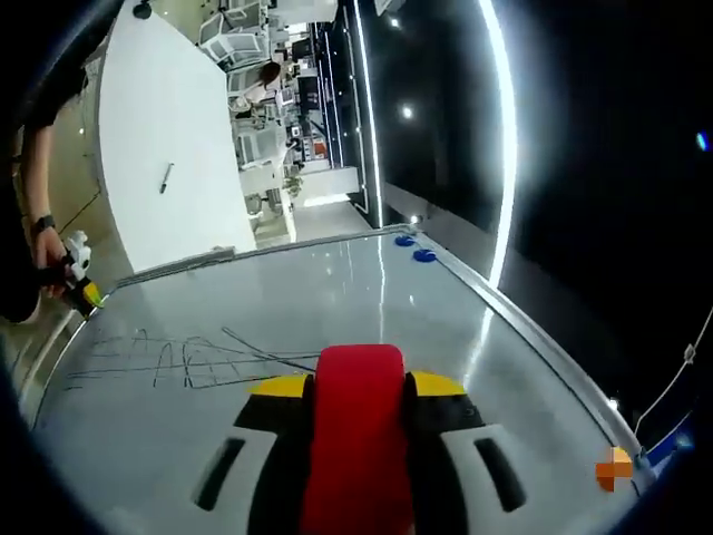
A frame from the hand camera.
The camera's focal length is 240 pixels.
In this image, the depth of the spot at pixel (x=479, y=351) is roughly 5.6 in.
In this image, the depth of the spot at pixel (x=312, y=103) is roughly 111.4 in.
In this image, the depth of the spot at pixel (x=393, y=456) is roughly 2.8 in.
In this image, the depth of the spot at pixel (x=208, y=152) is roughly 32.9 in.
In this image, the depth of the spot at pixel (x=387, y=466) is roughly 2.6 in.
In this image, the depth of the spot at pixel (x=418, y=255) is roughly 10.8 in.
